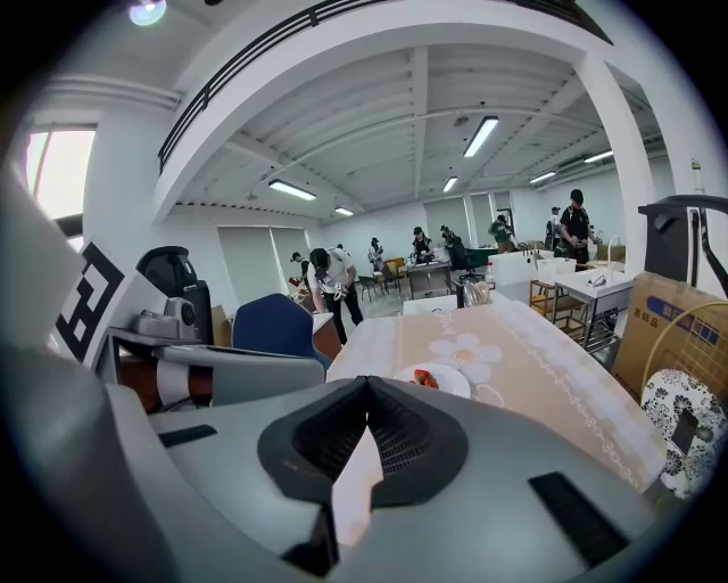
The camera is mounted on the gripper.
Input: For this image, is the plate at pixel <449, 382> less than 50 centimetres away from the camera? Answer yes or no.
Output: yes
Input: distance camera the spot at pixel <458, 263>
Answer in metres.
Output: The spot at pixel <458, 263> appears at a camera distance of 4.049 metres.
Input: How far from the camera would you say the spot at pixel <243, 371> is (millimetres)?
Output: The z-distance from the camera to the spot at pixel <243, 371> is 71 millimetres.
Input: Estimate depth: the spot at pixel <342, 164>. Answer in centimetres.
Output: From where the picture was taken, the spot at pixel <342, 164> is about 275.6 centimetres away.
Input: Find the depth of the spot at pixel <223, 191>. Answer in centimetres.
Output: The camera is separated from the spot at pixel <223, 191> by 226.1 centimetres.
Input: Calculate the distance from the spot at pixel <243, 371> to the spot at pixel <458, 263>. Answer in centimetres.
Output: Straight-line distance, the spot at pixel <243, 371> to the spot at pixel <458, 263>: 470.5 centimetres.
